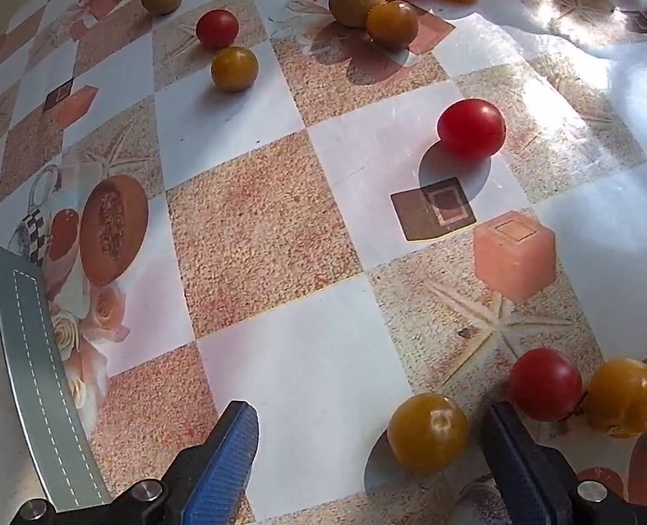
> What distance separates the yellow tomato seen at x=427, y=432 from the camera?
The estimated depth of the yellow tomato seen at x=427, y=432 from the camera is 103 mm.
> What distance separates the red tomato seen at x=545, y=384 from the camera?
The estimated depth of the red tomato seen at x=545, y=384 from the camera is 100 mm.
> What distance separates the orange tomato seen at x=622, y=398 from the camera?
The estimated depth of the orange tomato seen at x=622, y=398 from the camera is 90 mm.
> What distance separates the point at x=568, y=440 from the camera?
The estimated depth of the point at x=568, y=440 from the camera is 107 mm.
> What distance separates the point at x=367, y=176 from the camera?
The estimated depth of the point at x=367, y=176 from the camera is 151 mm.
